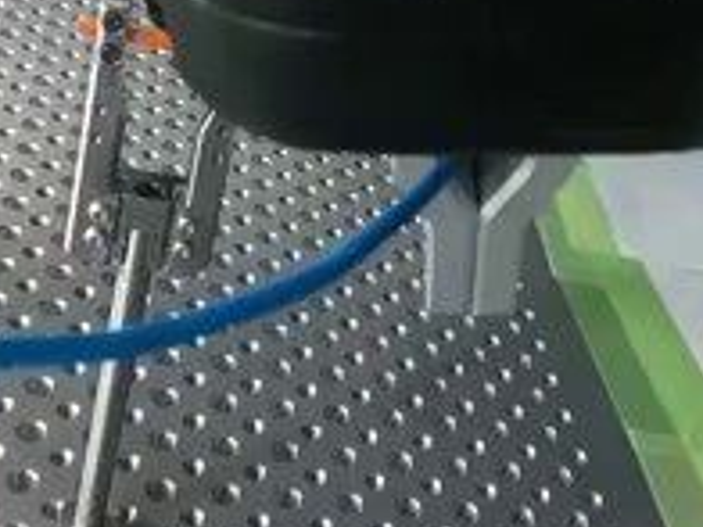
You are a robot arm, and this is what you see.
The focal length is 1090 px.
Find which of the slim metal post at (x=98, y=457) and the forked metal clip at (x=148, y=195) lies farther from the camera. Answer in JSON.
Answer: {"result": "slim metal post"}
The slim metal post at (x=98, y=457) to the forked metal clip at (x=148, y=195), how far, in centimetres? Answer in JSON.
Answer: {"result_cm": 8.3}
What's nearer the camera in this picture, point (x=615, y=292) or point (x=16, y=414)? Answer in JSON.
Answer: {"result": "point (x=16, y=414)"}
How far from point (x=303, y=399) is point (x=19, y=109), in centimetres? Answer in JSON.
Answer: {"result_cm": 20.3}
Is point (x=19, y=109) at a shallower depth than point (x=493, y=442)? Answer in JSON.
Answer: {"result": false}
